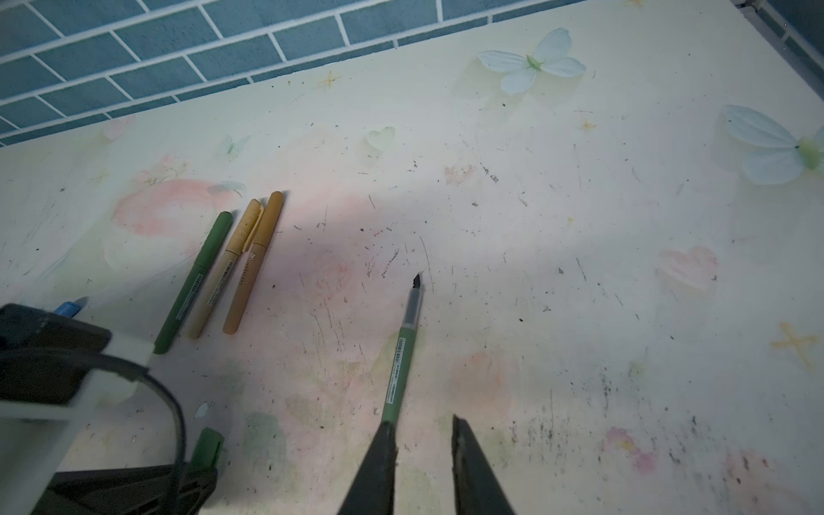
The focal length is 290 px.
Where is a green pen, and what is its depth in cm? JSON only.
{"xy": [213, 243], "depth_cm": 29.3}
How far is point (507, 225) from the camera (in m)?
0.25
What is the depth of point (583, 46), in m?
0.33
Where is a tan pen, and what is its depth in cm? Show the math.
Pixel: (262, 240)
Endpoints: (227, 333), (279, 191)
Apparent size = √((279 - 227)² + (333 - 191)²) = 151 px
Physical size ≈ 13.9 cm
Depth = focal length · physical size / apparent size = 290 · 13.9 / 151 = 26.7 cm
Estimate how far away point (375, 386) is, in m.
0.22
